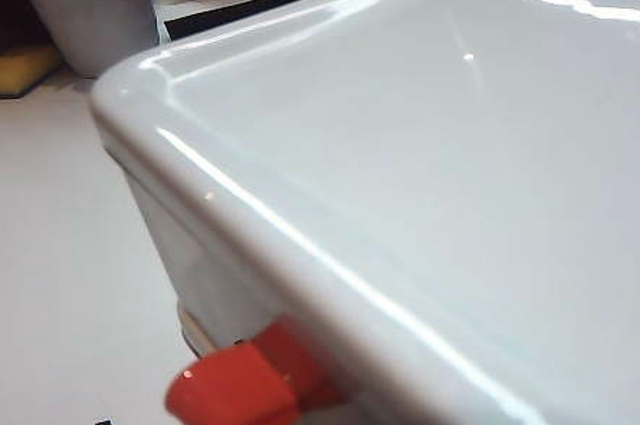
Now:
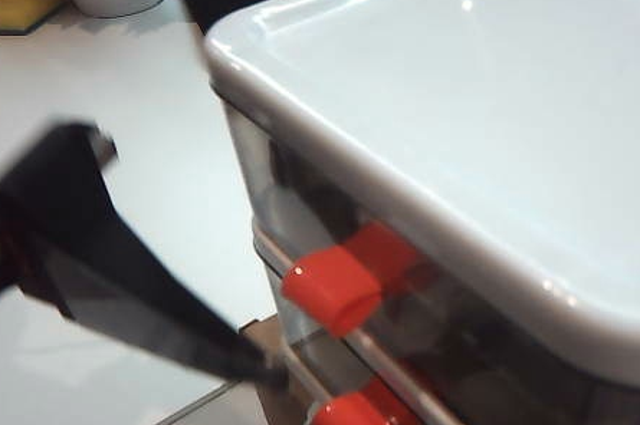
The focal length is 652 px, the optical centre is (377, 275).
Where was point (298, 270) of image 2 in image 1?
[188, 376]
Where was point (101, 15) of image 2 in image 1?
[95, 75]
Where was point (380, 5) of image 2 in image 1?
[308, 42]
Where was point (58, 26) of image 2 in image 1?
[52, 88]
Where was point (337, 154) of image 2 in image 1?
[225, 230]
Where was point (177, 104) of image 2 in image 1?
hidden
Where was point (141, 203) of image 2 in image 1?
[124, 264]
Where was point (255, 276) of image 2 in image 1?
hidden
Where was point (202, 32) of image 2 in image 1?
hidden
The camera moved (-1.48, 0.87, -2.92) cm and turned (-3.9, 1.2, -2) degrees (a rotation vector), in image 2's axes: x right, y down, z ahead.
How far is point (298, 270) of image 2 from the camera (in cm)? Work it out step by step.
Match in image 1: (188, 376)
Lens distortion: small
Without the rotation = (188, 376) rotated by (3.9, -1.2, 2) degrees = (172, 325)
Shift in x = 172 - 298 = -126 px
Pixels from centre = 172 - 377 = -205 px
Depth = (focal length * move right - pixels from centre * move ahead) / shift = (652 * (-1.48) - (-205) * (-2.92)) / (-126) = (-964.96 - 598.6) / (-126) = -1563.56 / (-126) = 12.4 cm
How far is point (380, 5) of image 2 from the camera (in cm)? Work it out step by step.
Match in image 1: (308, 42)
Lens distortion: small
Without the rotation = (308, 42) rotated by (3.9, -1.2, 2) degrees = (301, -13)
Shift in x = 301 - 380 = -79 px
Pixels from centre = 301 - 377 = -76 px
Depth = (focal length * move right - pixels from centre * move ahead) / shift = (652 * (-1.48) - (-76) * (-2.92)) / (-79) = (-964.96 - 221.92) / (-79) = -1186.88 / (-79) = 15.0 cm
